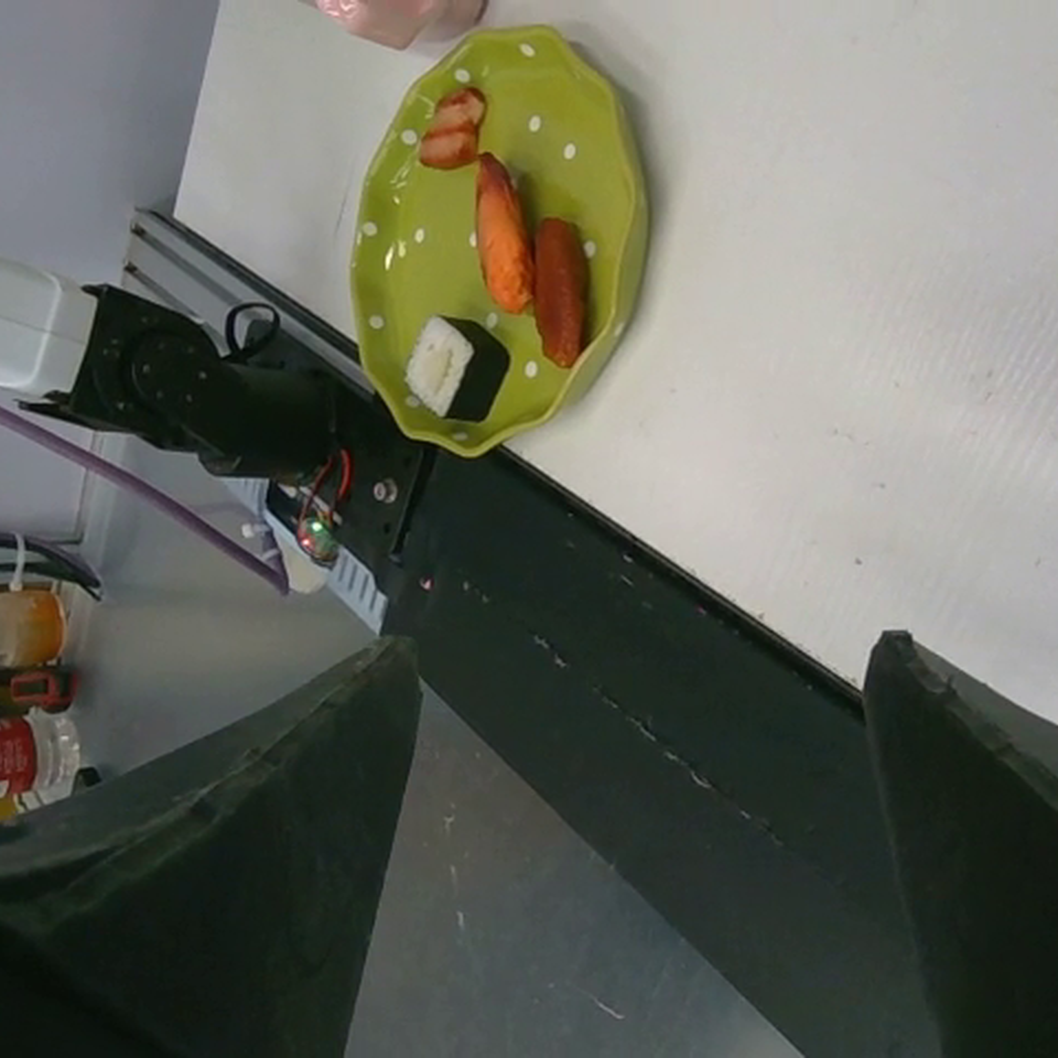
Query: In the robot's view, is the sushi roll narrower than 0.087 m?
(1) Yes
(2) No
Result: 1
Query: Judging by the image, which way, down or up, should the sushi roll go to reach the green dotted plate at pixel 556,131?
(1) up
(2) down
Result: 1
